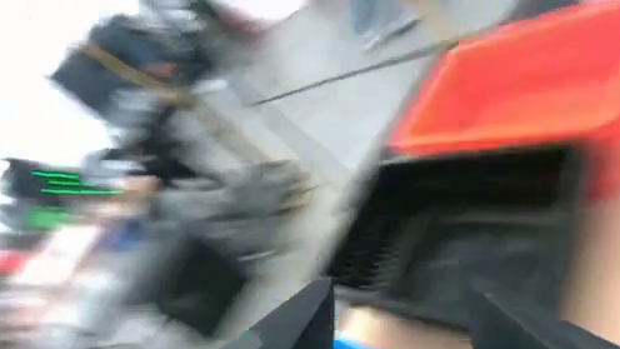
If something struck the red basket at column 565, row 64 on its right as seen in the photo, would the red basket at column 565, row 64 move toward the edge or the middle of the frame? the middle
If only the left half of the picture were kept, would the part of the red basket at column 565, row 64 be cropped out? yes
